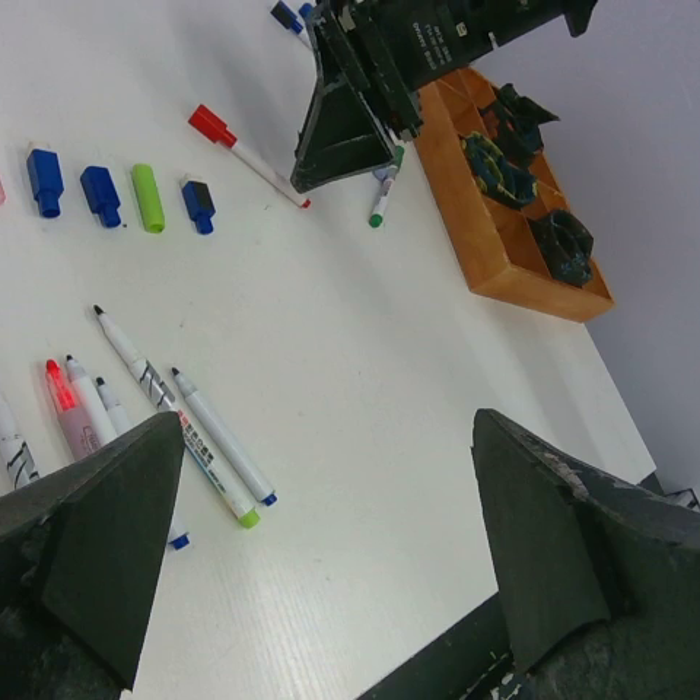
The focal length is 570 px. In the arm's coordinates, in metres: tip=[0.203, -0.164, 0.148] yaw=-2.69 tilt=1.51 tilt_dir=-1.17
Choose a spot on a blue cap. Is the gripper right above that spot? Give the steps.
Blue cap: pixel (99, 190)
Spot straight below the gripper: (109, 547)
Gap right in the picture ≈ -0.051 m
Gap up in the picture ≈ 0.177 m
Picture right, in the arm's axes = (cos(yaw), sin(yaw)) = (cos(-2.69), sin(-2.69)) = (-0.900, -0.436)
Picture up, in the arm's axes = (-sin(yaw), cos(yaw)) = (0.436, -0.900)
Move = gap right * picture right + gap up * picture up = -0.051 * (-0.900, -0.436) + 0.177 * (0.436, -0.900) = (0.123, -0.137) m
New position = tip + move = (0.203, -0.164) + (0.123, -0.137) = (0.326, -0.301) m
Distance to move = sqrt(0.123^2 + (-0.137)^2) = 0.184 m
Lined up (within 0.02 m)? 0.184 >= 0.02, so no
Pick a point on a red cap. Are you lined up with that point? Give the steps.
Red cap: pixel (203, 117)
Spot straight below the gripper: (109, 547)
Gap right in the picture ≈ -0.005 m (measured parallel to the ground, though from here the point appears right of the landing spot)
Gap up in the picture ≈ 0.287 m
Picture right, in the arm's axes = (cos(yaw), sin(yaw)) = (cos(-2.69), sin(-2.69)) = (-0.900, -0.436)
Picture up, in the arm's axes = (-sin(yaw), cos(yaw)) = (0.436, -0.900)
Move = gap right * picture right + gap up * picture up = -0.005 * (-0.900, -0.436) + 0.287 * (0.436, -0.900) = (0.130, -0.256) m
New position = tip + move = (0.203, -0.164) + (0.130, -0.256) = (0.333, -0.420) m
Distance to move = sqrt(0.130^2 + (-0.256)^2) = 0.287 m
Lined up (within 0.02 m)? 0.287 >= 0.02, so no
